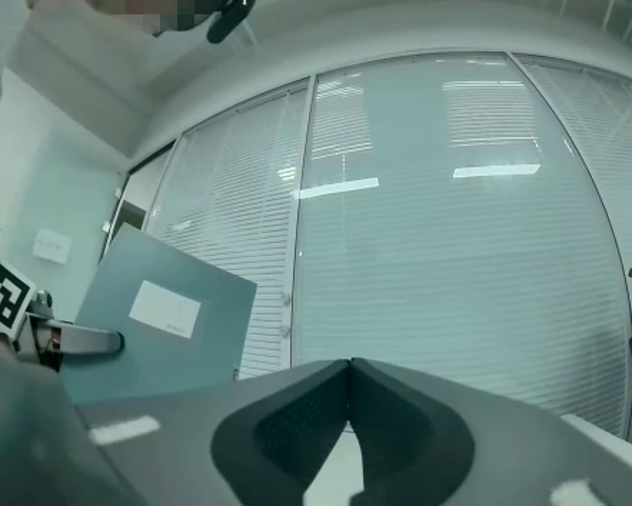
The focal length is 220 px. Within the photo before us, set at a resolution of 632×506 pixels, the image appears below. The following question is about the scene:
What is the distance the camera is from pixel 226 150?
111.5 cm

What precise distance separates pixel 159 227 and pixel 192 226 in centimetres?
35.3

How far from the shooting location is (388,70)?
0.84m

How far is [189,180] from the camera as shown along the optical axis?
1183 mm

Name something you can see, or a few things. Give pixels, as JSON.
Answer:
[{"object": "folder", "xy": [169, 313]}]

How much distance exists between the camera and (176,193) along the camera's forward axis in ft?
3.94

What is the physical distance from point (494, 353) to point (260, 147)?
1.20 metres

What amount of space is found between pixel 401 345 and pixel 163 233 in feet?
4.23

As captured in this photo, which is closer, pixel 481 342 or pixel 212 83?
pixel 481 342

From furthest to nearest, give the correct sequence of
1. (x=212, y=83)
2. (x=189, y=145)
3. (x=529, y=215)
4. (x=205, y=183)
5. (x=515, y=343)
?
(x=212, y=83) > (x=189, y=145) > (x=205, y=183) > (x=529, y=215) > (x=515, y=343)

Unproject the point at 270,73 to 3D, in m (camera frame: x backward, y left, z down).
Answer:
(-1.224, 0.342, -1.203)

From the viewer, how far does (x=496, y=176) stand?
510 millimetres

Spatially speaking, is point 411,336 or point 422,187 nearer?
point 411,336

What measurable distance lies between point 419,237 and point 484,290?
9.00 inches

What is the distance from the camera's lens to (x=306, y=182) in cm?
79.3

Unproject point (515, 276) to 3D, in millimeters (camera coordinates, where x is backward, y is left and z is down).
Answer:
(-423, -519, 63)

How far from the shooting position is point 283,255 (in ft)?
2.40

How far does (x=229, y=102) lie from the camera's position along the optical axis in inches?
51.05
